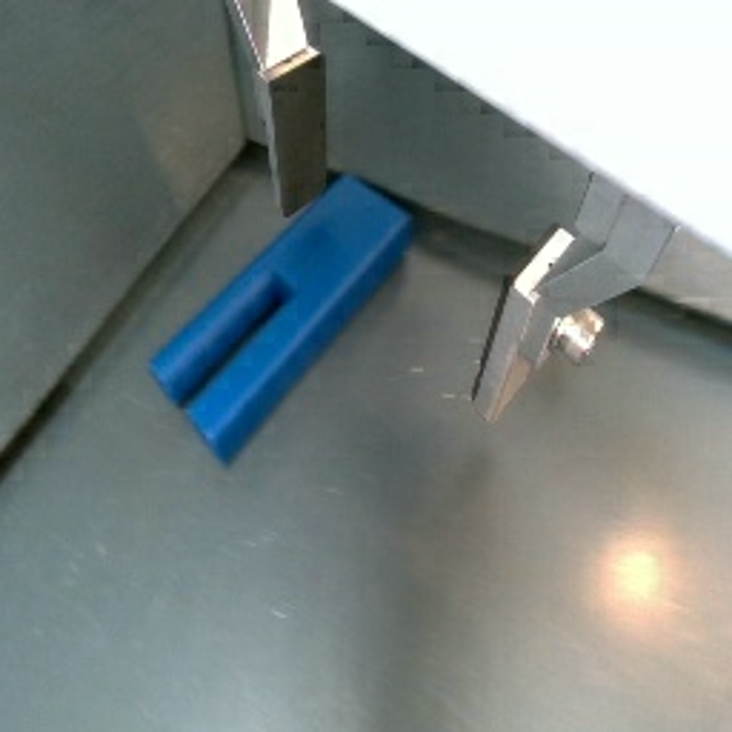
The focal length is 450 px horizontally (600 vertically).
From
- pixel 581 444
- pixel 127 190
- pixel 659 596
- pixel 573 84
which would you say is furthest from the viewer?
pixel 127 190

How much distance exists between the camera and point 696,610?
0.12 meters

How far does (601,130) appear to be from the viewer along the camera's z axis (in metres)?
0.07

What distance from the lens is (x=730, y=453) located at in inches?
5.75

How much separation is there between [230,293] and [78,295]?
55 millimetres

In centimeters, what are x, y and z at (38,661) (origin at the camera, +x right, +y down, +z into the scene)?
(-8.9, 6.1, 12.4)

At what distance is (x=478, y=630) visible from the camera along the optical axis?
0.12 m

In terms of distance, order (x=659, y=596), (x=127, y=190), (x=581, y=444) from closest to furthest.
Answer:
(x=659, y=596), (x=581, y=444), (x=127, y=190)

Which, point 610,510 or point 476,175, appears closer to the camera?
point 610,510

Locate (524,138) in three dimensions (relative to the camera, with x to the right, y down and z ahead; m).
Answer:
(0.065, -0.067, 0.173)

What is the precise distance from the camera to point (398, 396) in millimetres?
159

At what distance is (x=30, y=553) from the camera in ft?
0.45

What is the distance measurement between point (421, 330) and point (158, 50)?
5.61 inches

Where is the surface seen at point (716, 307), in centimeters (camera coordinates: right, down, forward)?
(12.7, -1.6, 15.7)

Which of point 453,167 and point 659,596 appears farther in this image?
point 453,167

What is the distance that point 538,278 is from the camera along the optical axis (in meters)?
0.11

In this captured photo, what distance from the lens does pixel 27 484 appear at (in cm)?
14.8

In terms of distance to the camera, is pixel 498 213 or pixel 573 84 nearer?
pixel 573 84

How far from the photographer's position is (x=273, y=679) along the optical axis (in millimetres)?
120

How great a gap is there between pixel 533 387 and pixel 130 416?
5.66 inches

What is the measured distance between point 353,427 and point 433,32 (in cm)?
9.7

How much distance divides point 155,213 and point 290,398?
8.5 centimetres

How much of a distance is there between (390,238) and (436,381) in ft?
0.15
